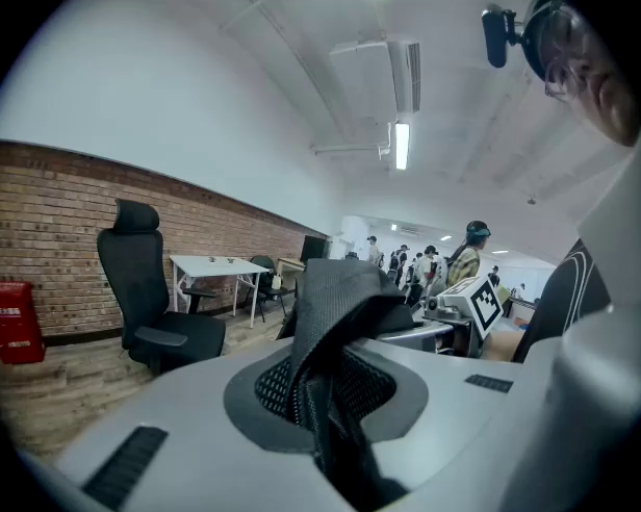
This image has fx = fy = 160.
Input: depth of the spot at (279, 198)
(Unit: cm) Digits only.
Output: 208
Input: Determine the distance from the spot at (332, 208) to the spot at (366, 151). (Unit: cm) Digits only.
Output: 164
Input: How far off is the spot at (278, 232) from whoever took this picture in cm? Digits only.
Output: 243
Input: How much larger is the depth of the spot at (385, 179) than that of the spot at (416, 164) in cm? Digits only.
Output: 68
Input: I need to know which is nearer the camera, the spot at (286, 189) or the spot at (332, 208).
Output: spot at (286, 189)
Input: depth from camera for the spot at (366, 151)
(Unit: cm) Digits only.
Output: 218
